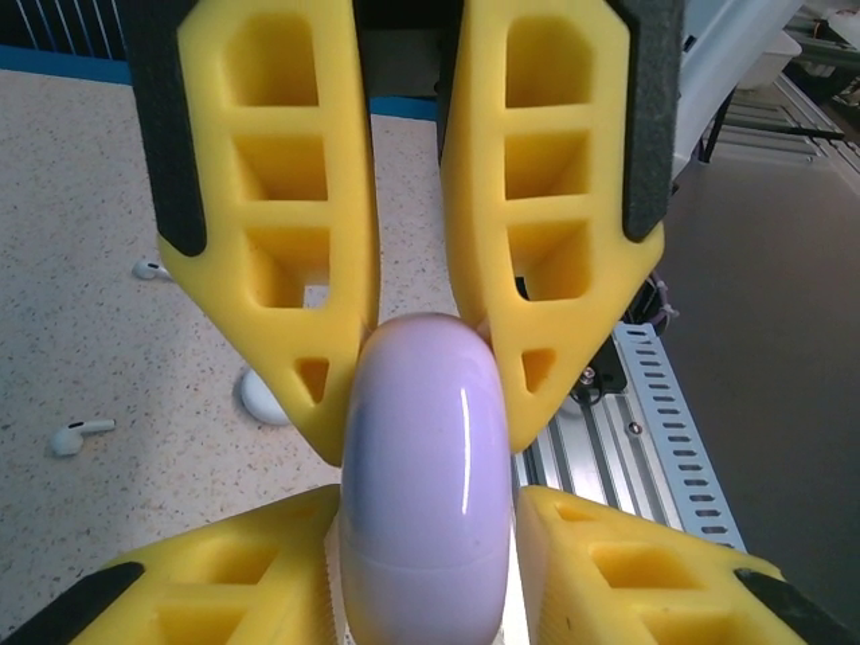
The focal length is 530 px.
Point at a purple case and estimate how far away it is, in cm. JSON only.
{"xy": [427, 470], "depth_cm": 5.7}
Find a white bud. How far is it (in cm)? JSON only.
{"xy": [81, 433], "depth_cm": 30.3}
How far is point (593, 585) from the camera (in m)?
0.06
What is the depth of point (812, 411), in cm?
42.6
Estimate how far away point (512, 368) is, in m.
0.07
